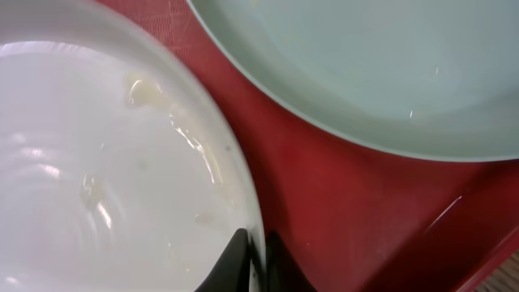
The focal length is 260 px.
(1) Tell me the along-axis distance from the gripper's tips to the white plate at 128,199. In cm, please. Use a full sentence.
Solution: Counting only the direction the gripper points, the white plate at 128,199 is ahead of the jaw tips by 1.1 cm.
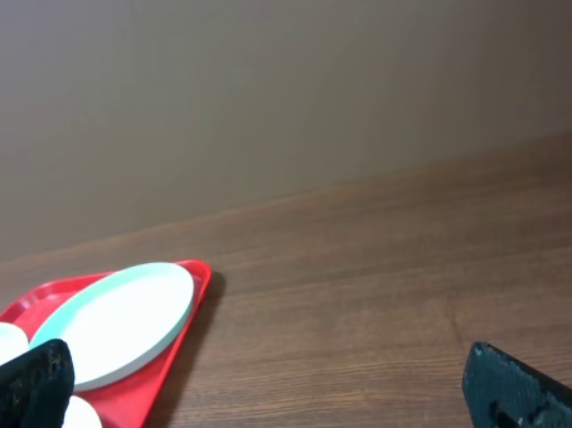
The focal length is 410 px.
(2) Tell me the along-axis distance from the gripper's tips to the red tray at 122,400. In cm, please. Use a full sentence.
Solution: Counting only the direction the gripper points, the red tray at 122,400 is ahead of the jaw tips by 17.6 cm.
